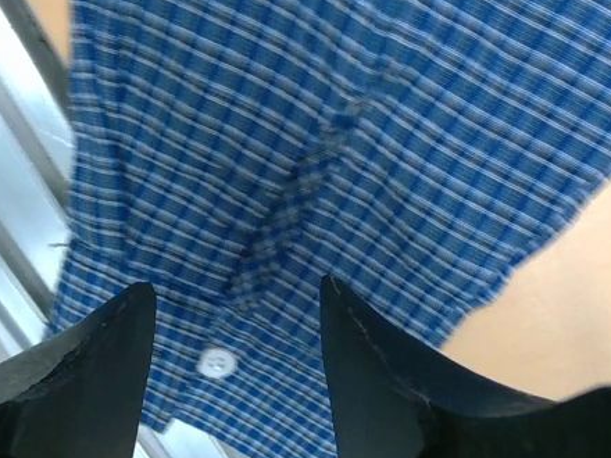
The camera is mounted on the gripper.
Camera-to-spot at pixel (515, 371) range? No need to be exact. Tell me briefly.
Somewhere near 19 cm.
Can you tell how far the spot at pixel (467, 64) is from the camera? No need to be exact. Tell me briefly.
About 14 cm.
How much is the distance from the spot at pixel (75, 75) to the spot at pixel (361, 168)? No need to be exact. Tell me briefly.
Close to 8 cm.
